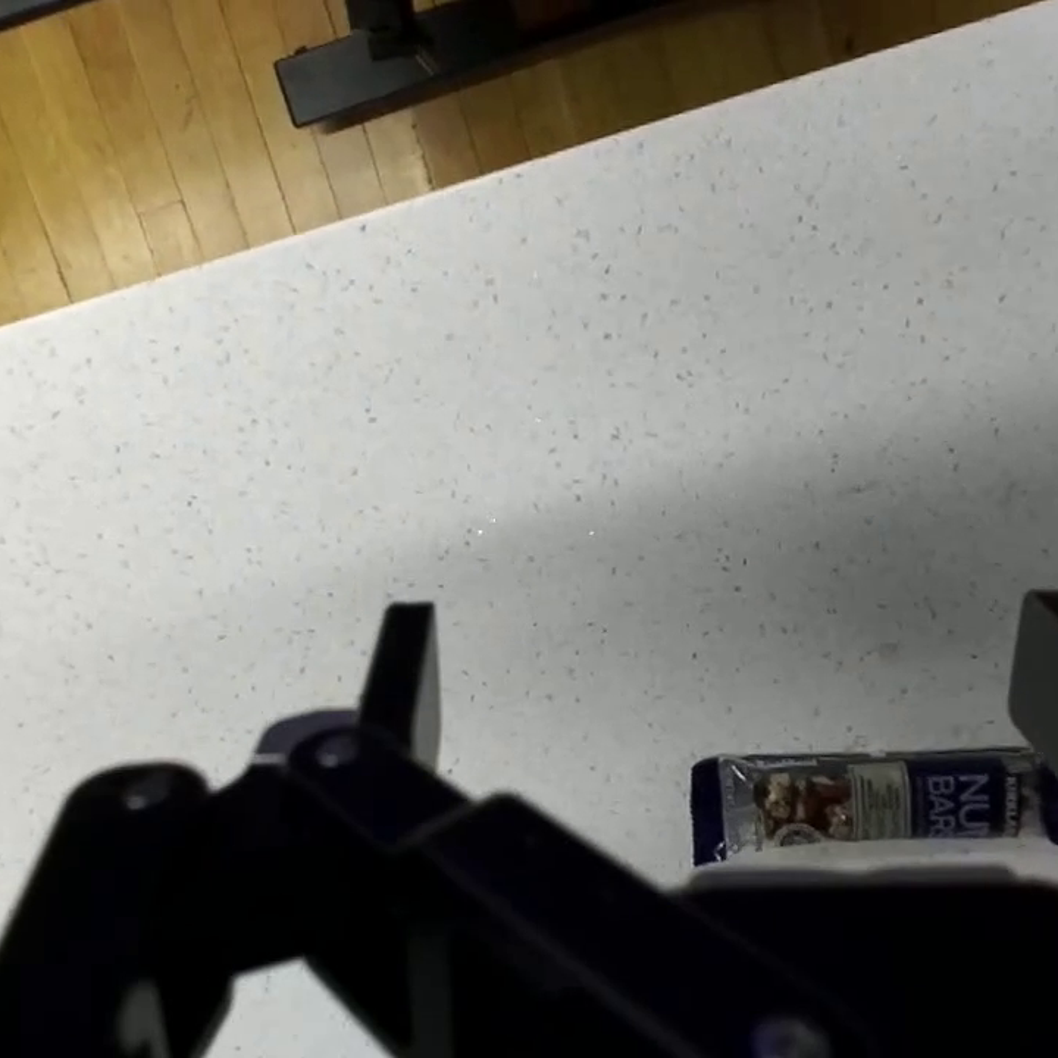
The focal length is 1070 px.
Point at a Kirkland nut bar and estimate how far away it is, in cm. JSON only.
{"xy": [811, 798], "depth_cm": 45.3}
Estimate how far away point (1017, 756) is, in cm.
45.2
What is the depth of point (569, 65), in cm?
121.7
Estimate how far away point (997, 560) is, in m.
0.439
